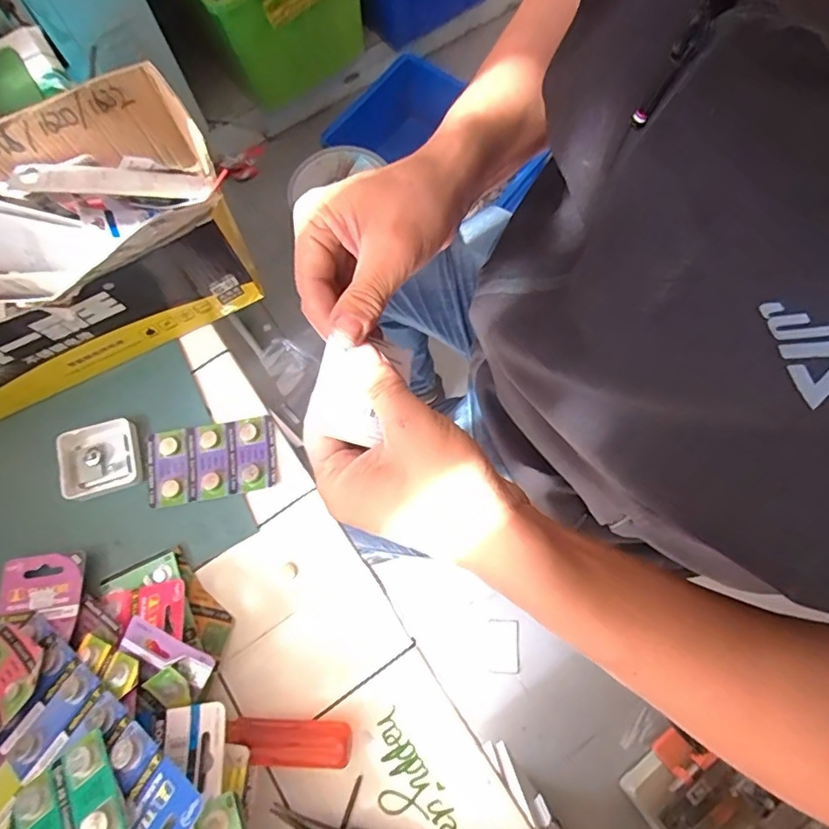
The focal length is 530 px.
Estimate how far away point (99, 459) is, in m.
0.34
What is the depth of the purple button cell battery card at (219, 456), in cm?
34.2
